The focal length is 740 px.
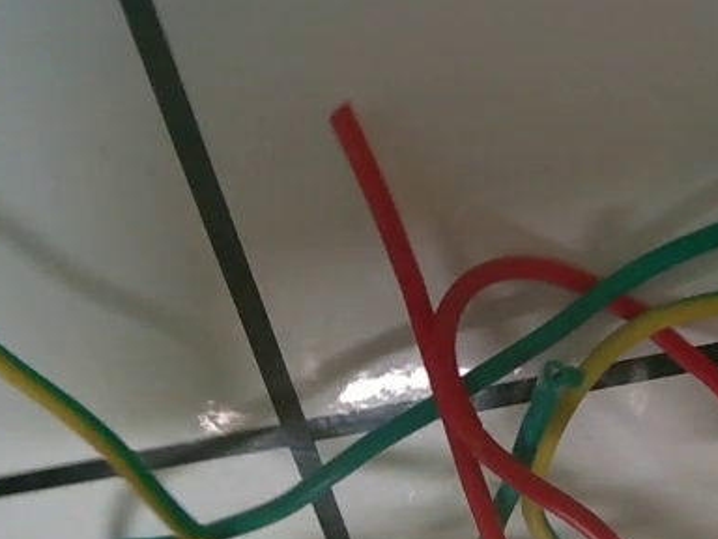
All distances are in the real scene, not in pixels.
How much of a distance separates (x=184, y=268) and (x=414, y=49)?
0.141 ft

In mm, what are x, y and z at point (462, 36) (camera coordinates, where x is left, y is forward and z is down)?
(-12, 88, -28)

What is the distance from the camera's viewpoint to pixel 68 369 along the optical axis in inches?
4.50

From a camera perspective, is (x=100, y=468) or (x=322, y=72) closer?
(x=322, y=72)

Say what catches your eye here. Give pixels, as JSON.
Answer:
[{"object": "tangled cables", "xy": [490, 408]}]

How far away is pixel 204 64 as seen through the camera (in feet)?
0.310

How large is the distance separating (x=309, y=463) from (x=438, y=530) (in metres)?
0.024

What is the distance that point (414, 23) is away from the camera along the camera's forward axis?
0.291ft

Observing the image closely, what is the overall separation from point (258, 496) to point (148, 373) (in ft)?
0.086

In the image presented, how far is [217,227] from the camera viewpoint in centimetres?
10.2

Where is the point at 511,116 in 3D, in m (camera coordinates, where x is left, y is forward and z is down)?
(-0.019, 0.091, -0.019)

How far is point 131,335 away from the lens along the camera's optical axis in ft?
0.363

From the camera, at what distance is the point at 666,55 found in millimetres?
85

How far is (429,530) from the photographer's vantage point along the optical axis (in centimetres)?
11.6

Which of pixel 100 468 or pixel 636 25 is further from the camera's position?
pixel 100 468

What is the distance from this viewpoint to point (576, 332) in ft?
0.326

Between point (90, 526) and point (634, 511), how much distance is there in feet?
0.290
